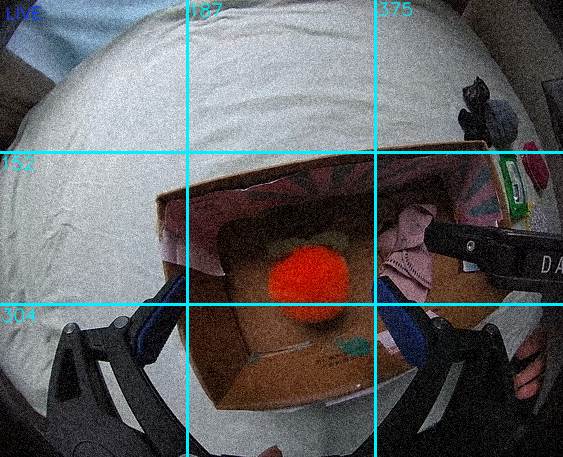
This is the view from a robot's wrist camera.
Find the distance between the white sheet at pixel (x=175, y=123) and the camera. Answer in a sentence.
The camera is 9.6 inches from the white sheet at pixel (x=175, y=123).
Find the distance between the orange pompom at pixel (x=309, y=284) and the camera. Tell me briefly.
About 6.3 inches.
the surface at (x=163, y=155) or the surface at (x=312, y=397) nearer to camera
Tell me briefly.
The surface at (x=312, y=397).
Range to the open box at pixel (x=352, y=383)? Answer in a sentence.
It's 4.5 inches away.
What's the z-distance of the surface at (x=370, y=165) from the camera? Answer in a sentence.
That's 6.0 inches.
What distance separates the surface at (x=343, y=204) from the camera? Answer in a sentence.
The surface at (x=343, y=204) sits about 8.5 inches away.
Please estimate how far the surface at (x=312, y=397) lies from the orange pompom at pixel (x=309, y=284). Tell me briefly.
Just about 3.5 inches.
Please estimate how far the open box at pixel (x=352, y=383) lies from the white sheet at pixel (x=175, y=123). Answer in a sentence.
That's roughly 13.2 inches.
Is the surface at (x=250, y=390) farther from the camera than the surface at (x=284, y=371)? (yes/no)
no
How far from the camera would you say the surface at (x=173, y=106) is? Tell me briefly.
Estimated at 9.7 inches.
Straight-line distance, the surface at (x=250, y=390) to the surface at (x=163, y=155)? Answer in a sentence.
I get 10.6 inches.
